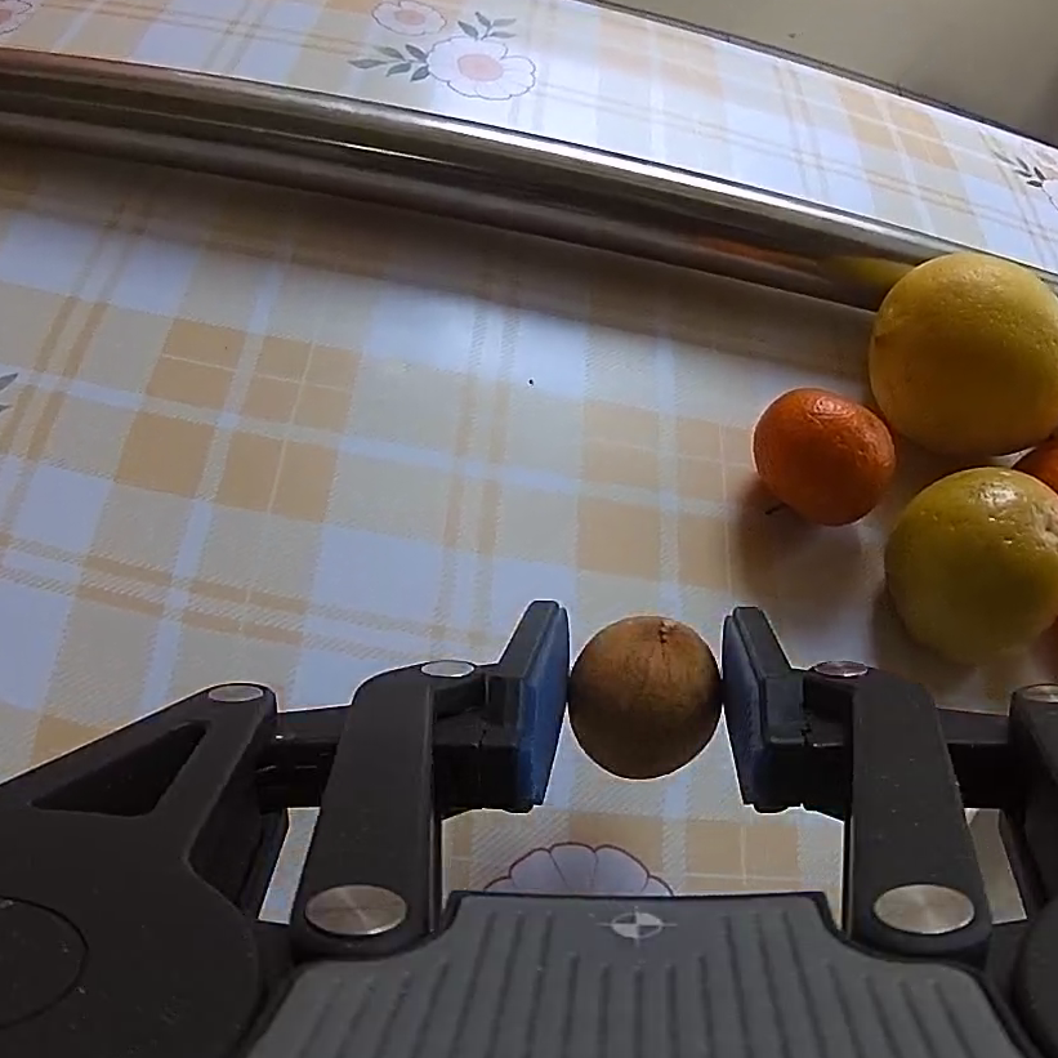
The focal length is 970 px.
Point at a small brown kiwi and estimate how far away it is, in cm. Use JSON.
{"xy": [646, 682], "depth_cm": 12.5}
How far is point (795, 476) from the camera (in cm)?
21.8
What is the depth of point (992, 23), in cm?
134.1
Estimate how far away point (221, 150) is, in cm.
23.4
